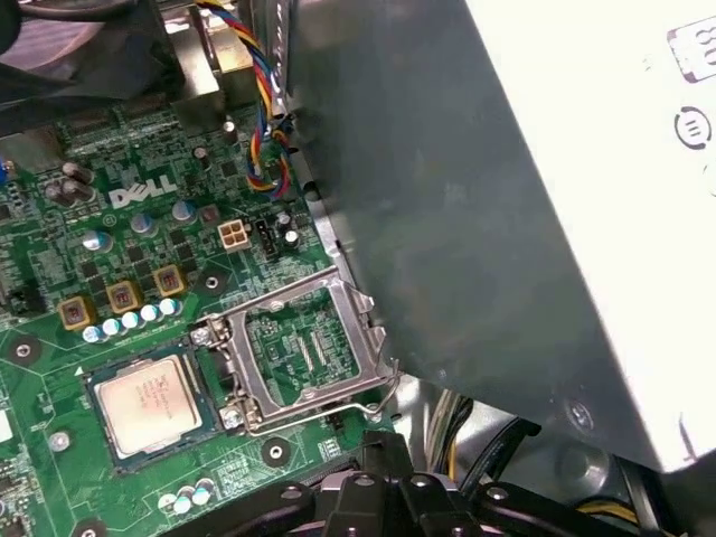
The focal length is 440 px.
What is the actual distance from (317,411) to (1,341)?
0.13 m

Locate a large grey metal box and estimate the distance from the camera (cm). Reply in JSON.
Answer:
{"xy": [481, 224], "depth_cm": 7.7}

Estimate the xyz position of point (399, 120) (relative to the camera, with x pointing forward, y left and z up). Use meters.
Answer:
(0.094, -0.009, 0.033)

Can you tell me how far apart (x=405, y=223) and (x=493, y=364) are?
4.1 cm

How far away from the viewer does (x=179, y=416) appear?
17.2 centimetres

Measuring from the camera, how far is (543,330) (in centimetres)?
7.1

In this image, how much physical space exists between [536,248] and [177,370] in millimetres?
152

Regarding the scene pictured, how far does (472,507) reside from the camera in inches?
3.85

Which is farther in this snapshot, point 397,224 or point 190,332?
point 190,332

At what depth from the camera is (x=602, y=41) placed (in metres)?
0.06

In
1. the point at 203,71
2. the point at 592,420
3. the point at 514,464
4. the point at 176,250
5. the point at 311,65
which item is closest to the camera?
the point at 592,420

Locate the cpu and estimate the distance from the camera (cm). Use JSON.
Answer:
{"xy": [148, 403], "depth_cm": 17.1}

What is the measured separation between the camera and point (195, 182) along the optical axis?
189 millimetres

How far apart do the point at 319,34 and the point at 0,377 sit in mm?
172

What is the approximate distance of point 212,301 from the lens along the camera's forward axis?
18.5cm

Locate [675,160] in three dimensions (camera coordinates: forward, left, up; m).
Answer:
(0.062, -0.045, 0.016)

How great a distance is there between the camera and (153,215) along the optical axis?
0.607ft

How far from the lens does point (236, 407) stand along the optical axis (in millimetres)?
181

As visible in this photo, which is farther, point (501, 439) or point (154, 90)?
point (501, 439)
